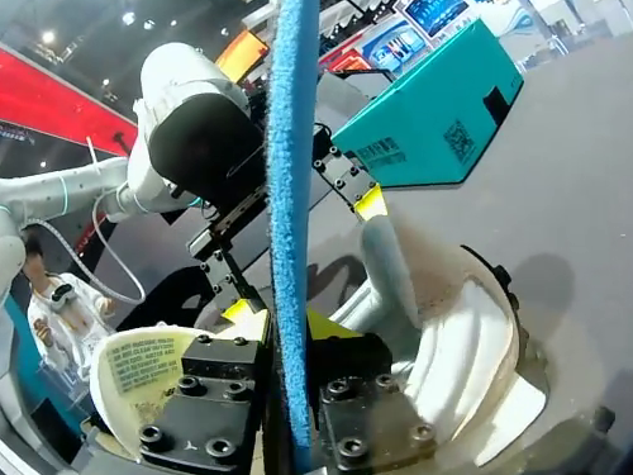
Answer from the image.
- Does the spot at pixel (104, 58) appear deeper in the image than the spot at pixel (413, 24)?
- No
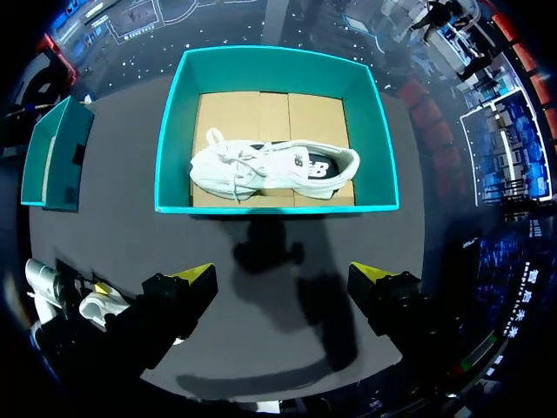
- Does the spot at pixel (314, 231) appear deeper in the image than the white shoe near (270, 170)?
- Yes
